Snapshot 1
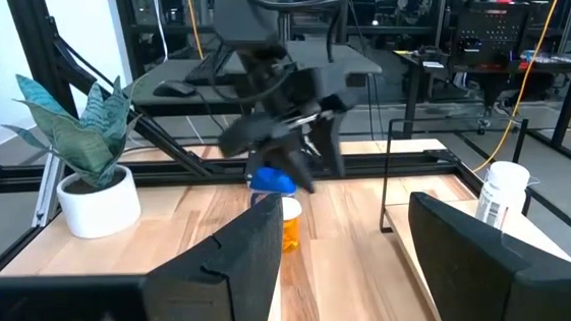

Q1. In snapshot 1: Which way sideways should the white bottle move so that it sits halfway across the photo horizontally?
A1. left

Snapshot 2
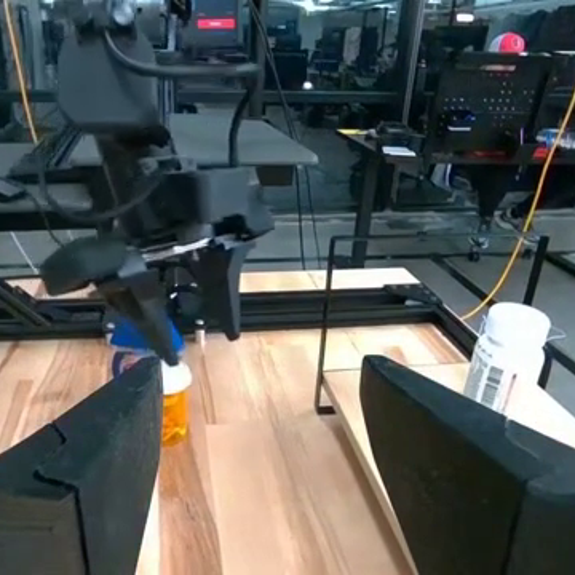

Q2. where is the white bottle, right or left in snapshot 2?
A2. right

